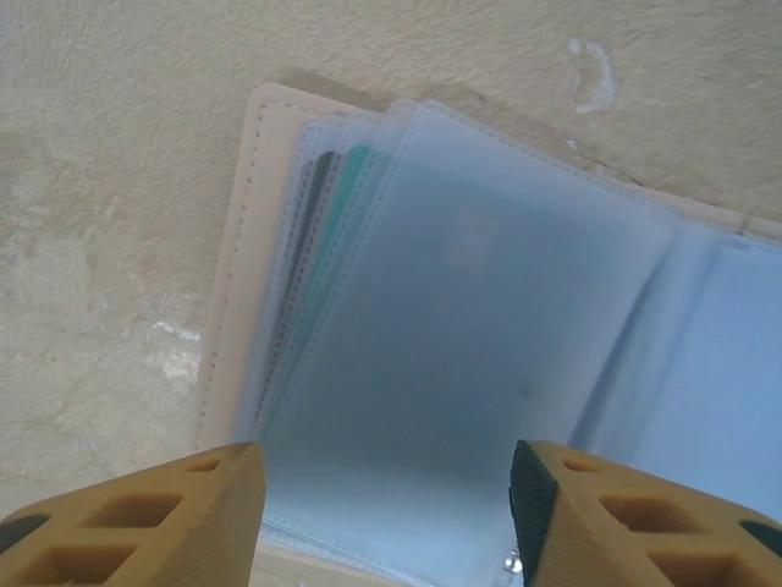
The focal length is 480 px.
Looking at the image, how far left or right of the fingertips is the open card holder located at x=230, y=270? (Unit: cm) The arm's lateral step to align the jaws with the open card holder located at x=230, y=270 is 3.7 cm to the left.
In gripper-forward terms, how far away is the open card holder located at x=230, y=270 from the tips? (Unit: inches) Along the gripper's pointing direction, the open card holder located at x=230, y=270 lies ahead of the fingertips by 1.2 in.
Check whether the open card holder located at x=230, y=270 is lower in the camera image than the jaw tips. No.
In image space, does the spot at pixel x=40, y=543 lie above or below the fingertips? In the frame, the spot at pixel x=40, y=543 is below the fingertips.
